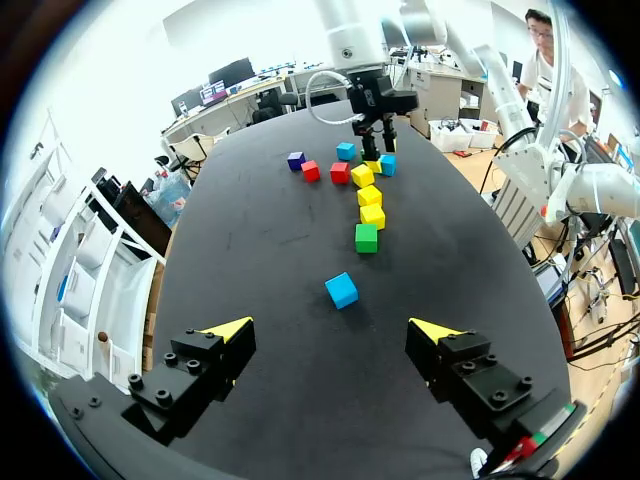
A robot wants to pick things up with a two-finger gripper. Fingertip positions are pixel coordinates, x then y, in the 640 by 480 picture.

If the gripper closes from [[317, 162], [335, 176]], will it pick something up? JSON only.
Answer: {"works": false, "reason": "misses"}

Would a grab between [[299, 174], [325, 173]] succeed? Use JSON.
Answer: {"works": true}

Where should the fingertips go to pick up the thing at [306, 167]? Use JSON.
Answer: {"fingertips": [[299, 178], [322, 170]]}

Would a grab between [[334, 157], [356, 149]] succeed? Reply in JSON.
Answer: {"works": true}

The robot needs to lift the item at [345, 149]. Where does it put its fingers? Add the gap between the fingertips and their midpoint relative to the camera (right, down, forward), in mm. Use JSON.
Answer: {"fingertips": [[329, 156], [364, 153]], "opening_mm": 81, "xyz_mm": [41, -208, 454]}

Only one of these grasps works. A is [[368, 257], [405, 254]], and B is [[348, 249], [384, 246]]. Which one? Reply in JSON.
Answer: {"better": "B", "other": "slips"}

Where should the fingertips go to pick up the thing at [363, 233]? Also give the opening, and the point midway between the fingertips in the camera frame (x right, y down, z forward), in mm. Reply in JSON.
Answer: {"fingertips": [[350, 242], [383, 242]], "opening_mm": 50, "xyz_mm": [55, -4, 308]}

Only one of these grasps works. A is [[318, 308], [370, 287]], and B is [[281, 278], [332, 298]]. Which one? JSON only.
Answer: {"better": "A", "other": "finger_hits_object"}

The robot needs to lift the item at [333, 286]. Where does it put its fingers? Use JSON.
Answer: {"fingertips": [[325, 304], [360, 285]]}

